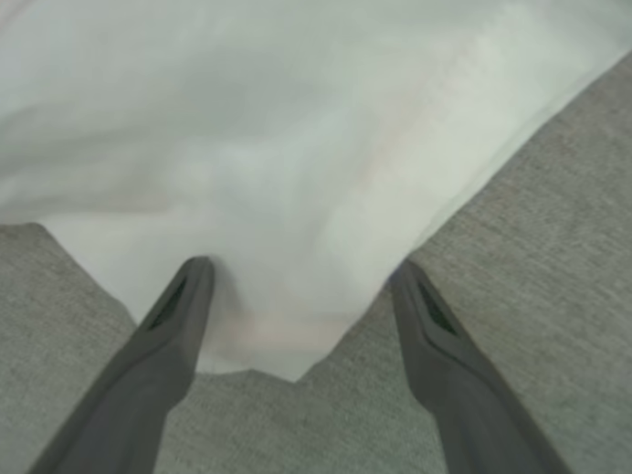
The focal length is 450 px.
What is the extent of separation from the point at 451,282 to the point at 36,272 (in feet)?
0.356

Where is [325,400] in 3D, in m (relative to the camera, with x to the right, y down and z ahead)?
(0.002, 0.043, 0.119)

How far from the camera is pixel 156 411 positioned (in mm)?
75

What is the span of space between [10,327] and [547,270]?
5.62 inches

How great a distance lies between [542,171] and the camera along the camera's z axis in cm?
10.5

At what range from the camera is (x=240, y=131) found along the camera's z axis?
9.4 centimetres

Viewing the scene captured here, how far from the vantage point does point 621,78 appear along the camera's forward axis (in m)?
0.102

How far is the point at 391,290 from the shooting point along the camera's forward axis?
0.336ft

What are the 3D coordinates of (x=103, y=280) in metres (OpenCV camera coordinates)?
(-0.055, 0.012, 0.113)

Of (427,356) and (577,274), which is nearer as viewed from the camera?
(427,356)

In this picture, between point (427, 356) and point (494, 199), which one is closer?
point (427, 356)

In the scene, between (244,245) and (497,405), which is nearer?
(497,405)

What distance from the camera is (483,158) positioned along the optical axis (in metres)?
0.098

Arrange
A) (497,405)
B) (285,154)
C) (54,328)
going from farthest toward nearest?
(54,328) > (285,154) > (497,405)

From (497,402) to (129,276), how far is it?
0.285ft

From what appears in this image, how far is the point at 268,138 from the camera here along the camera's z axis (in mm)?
95

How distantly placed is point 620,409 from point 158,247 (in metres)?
0.121

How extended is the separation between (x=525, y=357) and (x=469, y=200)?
0.136 feet

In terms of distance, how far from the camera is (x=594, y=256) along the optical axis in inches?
4.26

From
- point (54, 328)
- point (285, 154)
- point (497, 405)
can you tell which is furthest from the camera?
point (54, 328)

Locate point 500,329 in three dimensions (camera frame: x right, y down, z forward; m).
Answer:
(0.045, 0.022, 0.112)

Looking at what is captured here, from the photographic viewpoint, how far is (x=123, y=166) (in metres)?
0.095

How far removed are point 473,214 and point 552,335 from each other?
0.036 m
